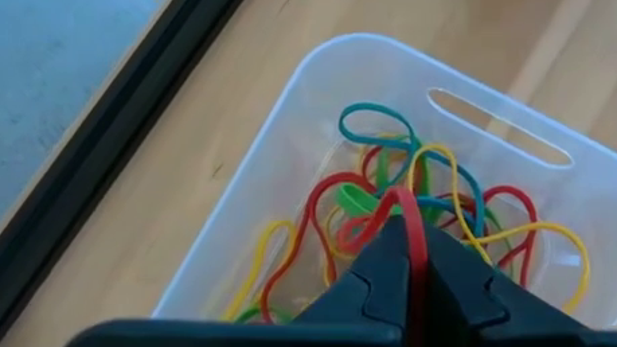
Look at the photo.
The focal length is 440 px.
Seen from the camera, point (590, 63) lies at a depth of twenty-one centimetres.
Looking through the camera, point (347, 61) is about twenty-one centimetres away.
From where the picture was taken, point (246, 170) is about twenty-two centimetres away.
From where the picture was taken, point (573, 182) is about twenty centimetres away.
